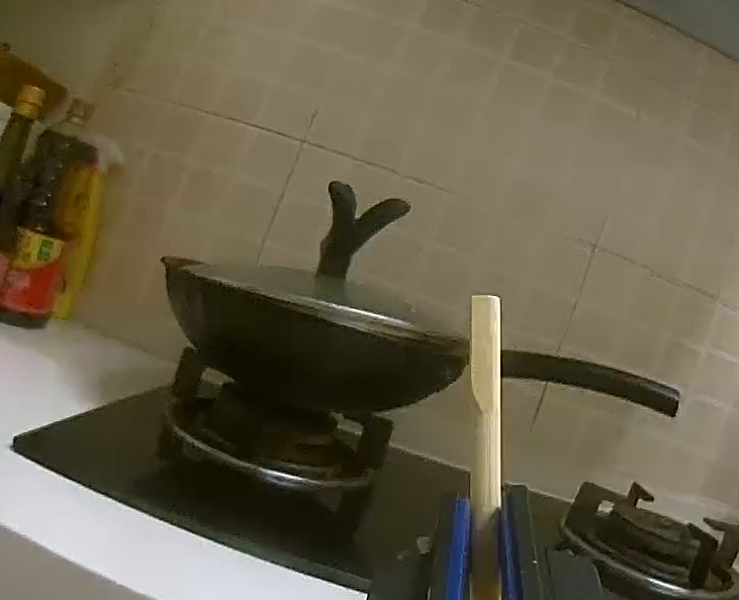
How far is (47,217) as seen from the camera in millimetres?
707

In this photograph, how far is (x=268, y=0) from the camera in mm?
877

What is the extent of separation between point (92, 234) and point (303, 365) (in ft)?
1.719

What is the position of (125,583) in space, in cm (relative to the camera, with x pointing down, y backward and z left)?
(13.8, -27.8, 13.1)

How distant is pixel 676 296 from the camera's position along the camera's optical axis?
0.845 metres

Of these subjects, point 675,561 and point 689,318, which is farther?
point 689,318

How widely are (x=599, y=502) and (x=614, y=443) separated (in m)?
0.289

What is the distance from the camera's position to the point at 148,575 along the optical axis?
0.294m

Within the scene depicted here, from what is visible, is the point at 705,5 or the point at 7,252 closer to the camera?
the point at 7,252

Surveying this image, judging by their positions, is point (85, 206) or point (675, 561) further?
point (85, 206)

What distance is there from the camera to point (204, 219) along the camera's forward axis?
875 millimetres

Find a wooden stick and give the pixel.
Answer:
[485,417]

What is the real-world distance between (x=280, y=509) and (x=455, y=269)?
1.627 ft

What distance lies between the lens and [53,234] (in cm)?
72.0

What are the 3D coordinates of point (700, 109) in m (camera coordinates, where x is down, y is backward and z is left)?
(-0.314, -0.847, -0.503)

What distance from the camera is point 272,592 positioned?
0.323 metres

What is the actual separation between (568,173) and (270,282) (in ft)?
1.755

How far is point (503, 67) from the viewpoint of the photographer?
862mm
